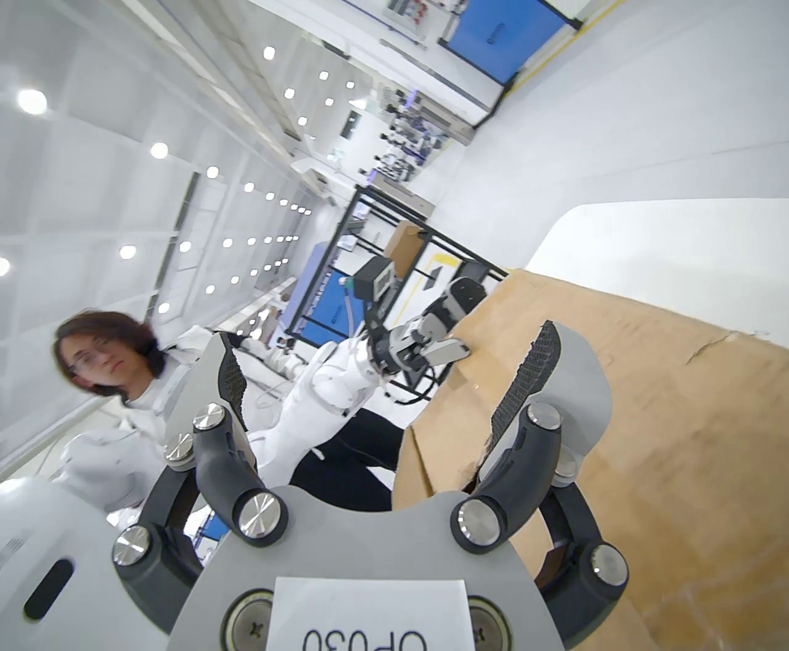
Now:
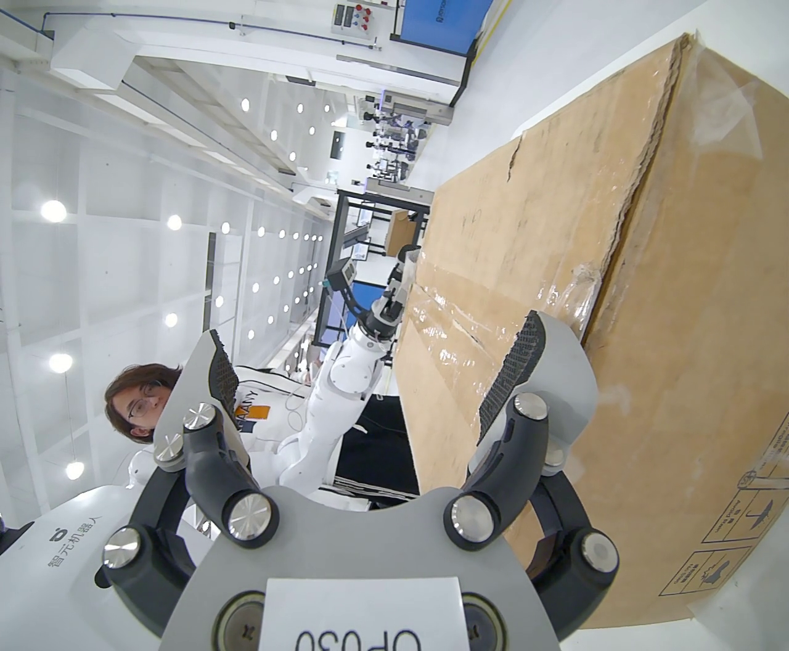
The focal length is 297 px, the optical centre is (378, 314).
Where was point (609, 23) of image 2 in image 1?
[656, 112]
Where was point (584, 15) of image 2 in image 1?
[632, 94]
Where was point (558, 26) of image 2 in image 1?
[604, 94]
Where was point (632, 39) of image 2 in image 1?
[673, 136]
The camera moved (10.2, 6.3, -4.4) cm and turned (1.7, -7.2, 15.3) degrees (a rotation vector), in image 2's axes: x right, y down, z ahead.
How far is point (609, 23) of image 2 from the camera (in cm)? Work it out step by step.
Match in image 1: (656, 112)
Lens distortion: too large to triangulate
Depth ≈ 108.8 cm
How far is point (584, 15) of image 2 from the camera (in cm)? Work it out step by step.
Match in image 1: (632, 94)
Lens distortion: too large to triangulate
Depth ≈ 127.0 cm
